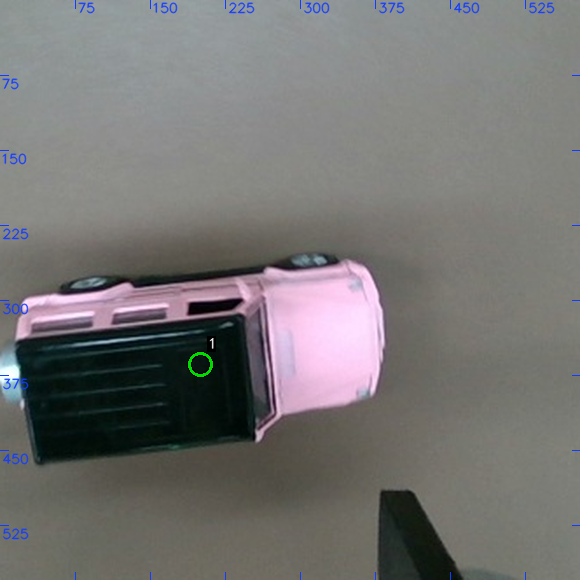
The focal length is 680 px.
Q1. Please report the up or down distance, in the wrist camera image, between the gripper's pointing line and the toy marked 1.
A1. Up by 2.4 cm

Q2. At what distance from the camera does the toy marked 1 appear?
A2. 20.3 cm

